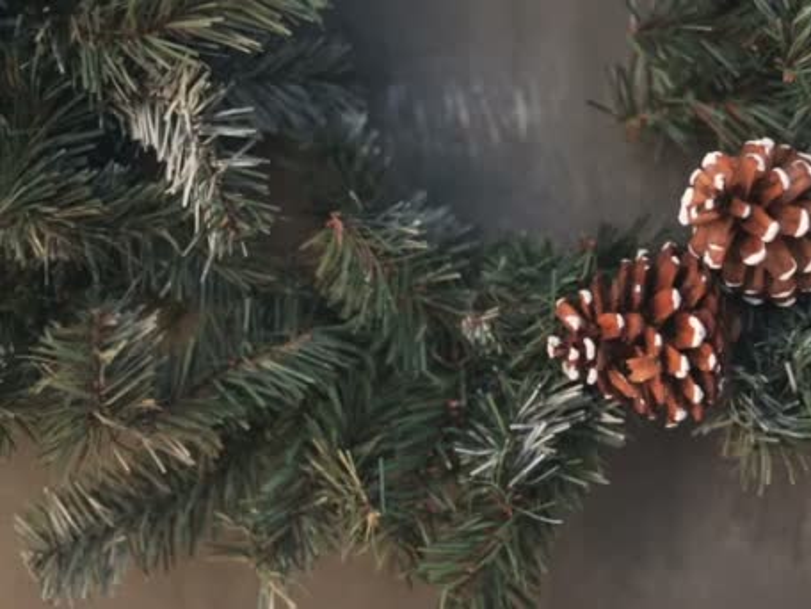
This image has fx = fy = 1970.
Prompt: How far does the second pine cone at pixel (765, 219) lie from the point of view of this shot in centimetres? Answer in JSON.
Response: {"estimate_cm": 64.1}

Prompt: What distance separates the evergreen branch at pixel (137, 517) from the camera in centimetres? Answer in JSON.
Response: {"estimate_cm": 65.6}

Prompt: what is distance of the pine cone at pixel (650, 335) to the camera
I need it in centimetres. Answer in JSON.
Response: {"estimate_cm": 64.3}

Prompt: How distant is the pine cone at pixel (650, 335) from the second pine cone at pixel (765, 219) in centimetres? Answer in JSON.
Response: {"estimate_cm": 5.3}

